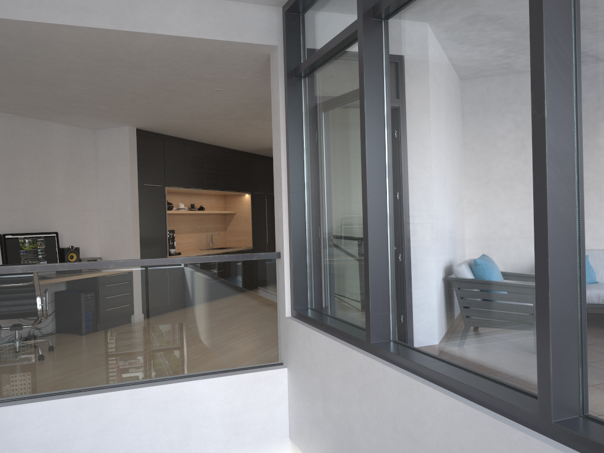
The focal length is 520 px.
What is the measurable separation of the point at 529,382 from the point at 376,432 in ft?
3.41

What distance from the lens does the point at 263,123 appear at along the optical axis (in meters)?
7.27

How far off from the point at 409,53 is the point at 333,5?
1.06 metres

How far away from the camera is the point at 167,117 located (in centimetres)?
667

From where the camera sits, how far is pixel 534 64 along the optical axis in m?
1.76

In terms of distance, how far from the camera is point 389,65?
2.85m

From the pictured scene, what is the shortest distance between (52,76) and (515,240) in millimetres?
4297

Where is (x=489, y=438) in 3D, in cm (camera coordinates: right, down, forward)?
(70, 79, 196)

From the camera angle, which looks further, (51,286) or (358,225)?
(51,286)

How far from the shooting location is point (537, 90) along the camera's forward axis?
1.75 metres

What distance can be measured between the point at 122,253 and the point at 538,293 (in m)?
6.38

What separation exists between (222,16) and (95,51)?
1037mm

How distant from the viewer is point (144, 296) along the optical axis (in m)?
3.79

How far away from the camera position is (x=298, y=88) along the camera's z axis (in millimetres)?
4042

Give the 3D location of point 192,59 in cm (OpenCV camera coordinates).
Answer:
(-91, -138, 433)

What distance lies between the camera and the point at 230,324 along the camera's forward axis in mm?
4015

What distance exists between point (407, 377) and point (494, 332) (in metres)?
0.51

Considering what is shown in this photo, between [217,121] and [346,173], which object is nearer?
[346,173]

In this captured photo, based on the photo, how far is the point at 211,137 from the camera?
836 cm

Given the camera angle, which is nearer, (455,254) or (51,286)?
(455,254)

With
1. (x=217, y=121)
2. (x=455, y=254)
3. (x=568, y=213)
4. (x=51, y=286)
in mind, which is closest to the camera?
(x=568, y=213)

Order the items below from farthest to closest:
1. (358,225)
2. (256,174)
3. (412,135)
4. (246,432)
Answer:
(256,174) → (246,432) → (358,225) → (412,135)

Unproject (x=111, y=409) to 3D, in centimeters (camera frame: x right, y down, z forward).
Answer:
(-132, 126, 361)
